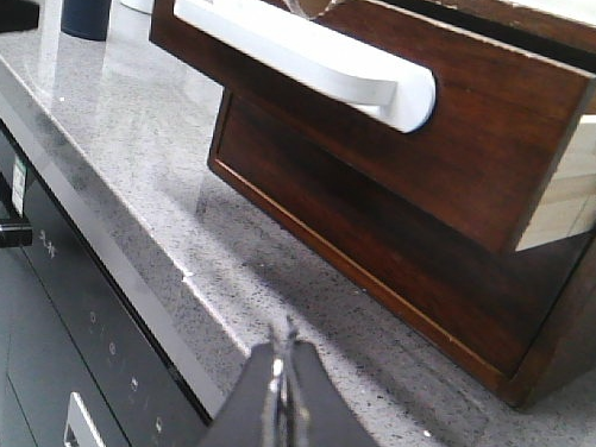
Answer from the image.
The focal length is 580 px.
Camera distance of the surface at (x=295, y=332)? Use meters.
0.330 meters.
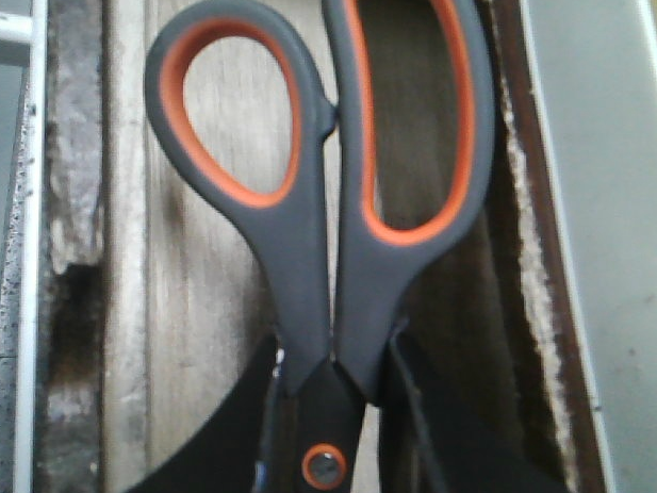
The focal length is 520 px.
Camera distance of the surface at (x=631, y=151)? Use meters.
0.102 meters.
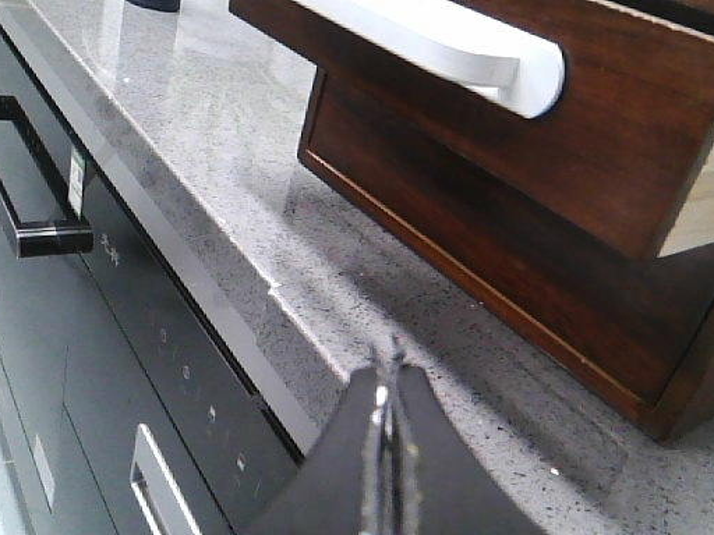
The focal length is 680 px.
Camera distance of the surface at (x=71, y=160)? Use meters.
0.724 meters.
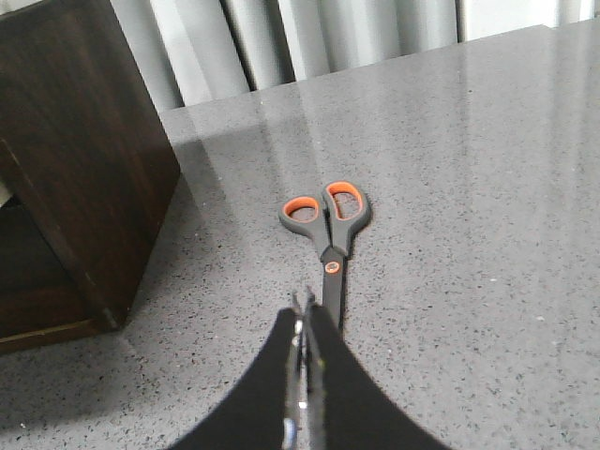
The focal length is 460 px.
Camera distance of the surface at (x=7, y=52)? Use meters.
0.263 meters.
